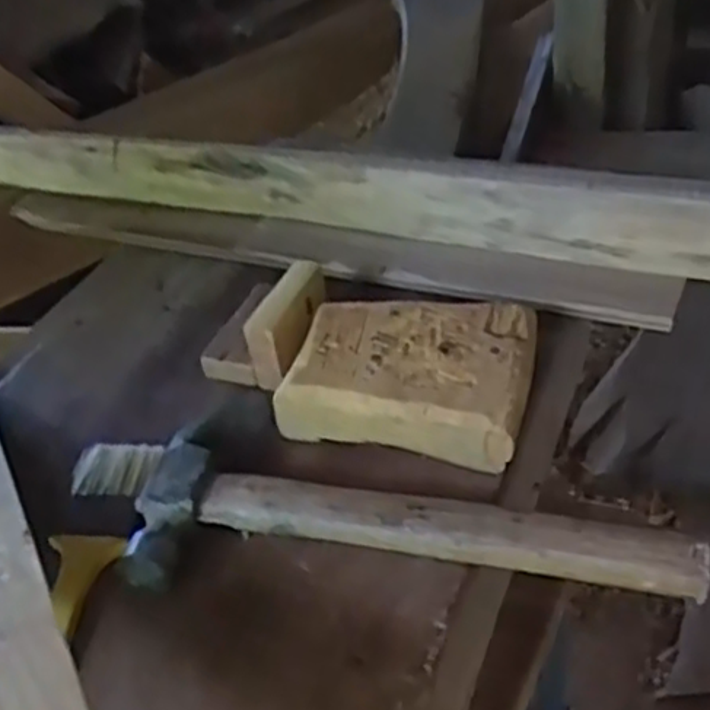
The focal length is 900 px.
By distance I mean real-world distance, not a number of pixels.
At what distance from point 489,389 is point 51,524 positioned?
24.3 centimetres

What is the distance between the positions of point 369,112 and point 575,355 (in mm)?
1829

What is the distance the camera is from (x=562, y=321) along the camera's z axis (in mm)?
568

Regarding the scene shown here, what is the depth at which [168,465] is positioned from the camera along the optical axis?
47.5 centimetres

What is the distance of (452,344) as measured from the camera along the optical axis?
505 mm

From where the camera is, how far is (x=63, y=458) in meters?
0.518

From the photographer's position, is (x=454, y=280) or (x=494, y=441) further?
(x=454, y=280)

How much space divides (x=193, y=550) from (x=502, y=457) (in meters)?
0.167

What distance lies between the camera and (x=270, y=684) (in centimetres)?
40.6

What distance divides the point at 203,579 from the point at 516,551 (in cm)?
15.5

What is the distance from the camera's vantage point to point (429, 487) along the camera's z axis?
0.486 meters

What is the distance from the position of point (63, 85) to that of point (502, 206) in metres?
2.385

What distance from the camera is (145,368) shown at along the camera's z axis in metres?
0.591

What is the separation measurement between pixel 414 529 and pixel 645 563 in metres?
0.108

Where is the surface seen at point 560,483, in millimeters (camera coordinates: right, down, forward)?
(332, 207, 1437)

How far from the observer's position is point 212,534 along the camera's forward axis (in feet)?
1.529

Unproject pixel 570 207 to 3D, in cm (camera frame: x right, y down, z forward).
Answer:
(14.0, -9.5, 58.1)

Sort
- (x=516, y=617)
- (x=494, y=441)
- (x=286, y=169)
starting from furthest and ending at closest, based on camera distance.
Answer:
(x=286, y=169) > (x=516, y=617) > (x=494, y=441)

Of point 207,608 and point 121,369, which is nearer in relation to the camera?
point 207,608

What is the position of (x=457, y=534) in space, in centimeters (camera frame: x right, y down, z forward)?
(4.9, 8.6, 42.8)

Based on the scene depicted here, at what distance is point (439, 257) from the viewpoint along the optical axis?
0.620 metres

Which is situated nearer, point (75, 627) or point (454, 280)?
point (75, 627)

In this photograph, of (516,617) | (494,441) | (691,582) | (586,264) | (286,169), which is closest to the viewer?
(691,582)
